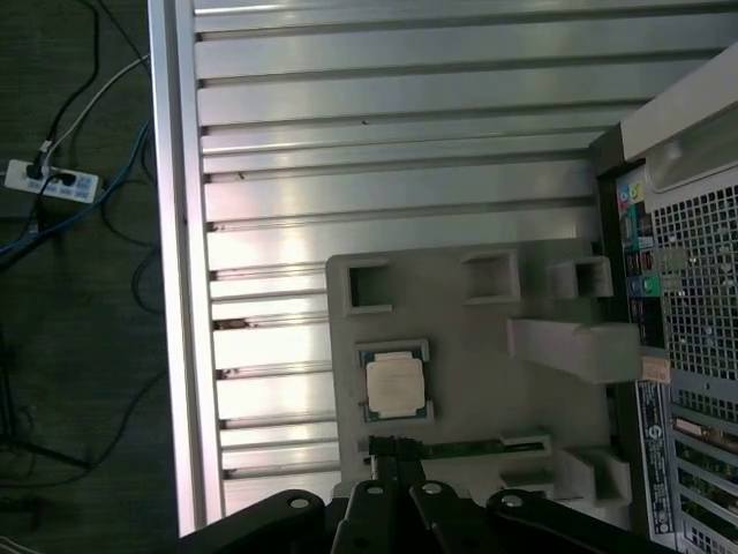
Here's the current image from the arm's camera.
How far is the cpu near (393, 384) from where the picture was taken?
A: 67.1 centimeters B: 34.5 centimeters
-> B
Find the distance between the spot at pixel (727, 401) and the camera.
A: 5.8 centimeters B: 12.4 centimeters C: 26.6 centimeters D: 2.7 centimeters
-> C
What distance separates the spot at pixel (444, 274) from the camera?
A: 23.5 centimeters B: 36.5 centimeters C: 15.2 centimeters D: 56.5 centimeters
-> B
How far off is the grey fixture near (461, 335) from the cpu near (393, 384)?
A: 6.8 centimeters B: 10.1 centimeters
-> A
